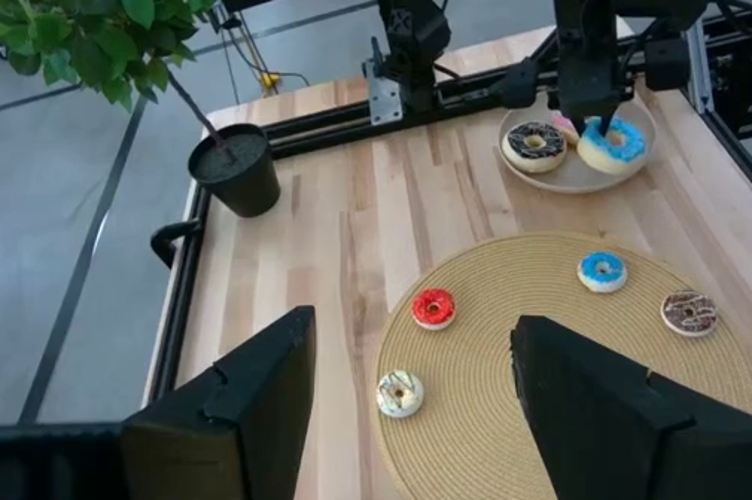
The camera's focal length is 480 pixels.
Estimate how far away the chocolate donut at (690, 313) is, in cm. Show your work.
Physical size ~ 4.8 cm
Opposite edges: (689, 290), (689, 337)
Size in pixels = 337 - 290 = 47 px
Depth = focal length * physical size / size in pixels = 480 * 4.8 / 47 = 49.0 cm
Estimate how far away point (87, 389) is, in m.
1.671
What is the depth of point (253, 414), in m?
0.065
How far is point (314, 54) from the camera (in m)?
2.701
